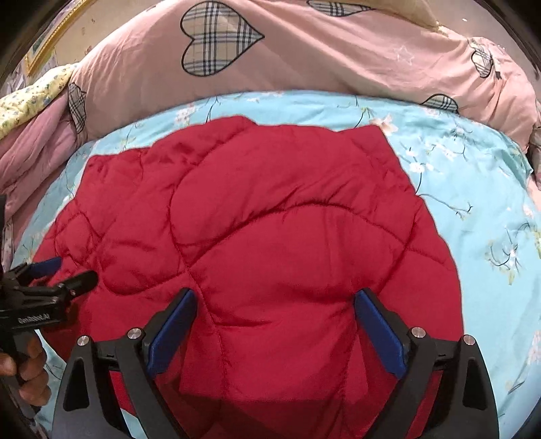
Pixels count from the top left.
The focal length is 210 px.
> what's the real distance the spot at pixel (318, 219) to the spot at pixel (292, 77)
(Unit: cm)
Roughly 42.1 centimetres in a straight line.
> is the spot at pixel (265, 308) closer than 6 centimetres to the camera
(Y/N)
N.
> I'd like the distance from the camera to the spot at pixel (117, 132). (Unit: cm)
45.7 centimetres, roughly.
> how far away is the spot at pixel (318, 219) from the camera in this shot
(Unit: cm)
It's 12.1 centimetres away.
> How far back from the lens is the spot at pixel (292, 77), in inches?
About 14.8 inches from the camera.
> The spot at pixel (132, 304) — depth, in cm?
10.9 centimetres, roughly.
